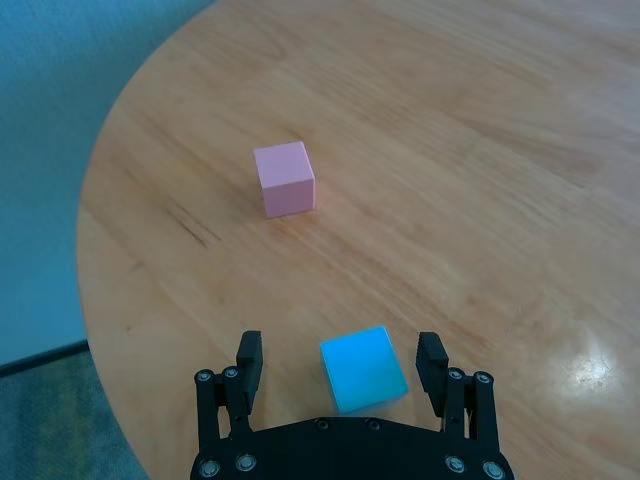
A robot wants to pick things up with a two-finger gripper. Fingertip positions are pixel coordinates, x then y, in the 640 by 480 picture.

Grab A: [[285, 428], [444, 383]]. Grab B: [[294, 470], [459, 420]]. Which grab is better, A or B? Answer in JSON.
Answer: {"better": "A", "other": "slips"}

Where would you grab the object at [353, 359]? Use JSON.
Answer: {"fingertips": [[303, 395], [411, 363]]}

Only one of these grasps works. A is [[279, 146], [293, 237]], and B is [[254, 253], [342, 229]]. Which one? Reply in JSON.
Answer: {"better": "A", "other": "misses"}

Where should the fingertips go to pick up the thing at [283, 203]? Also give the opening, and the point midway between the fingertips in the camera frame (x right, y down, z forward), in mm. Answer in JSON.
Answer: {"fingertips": [[244, 197], [326, 181]], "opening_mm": 52, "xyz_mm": [-18, -34, 244]}

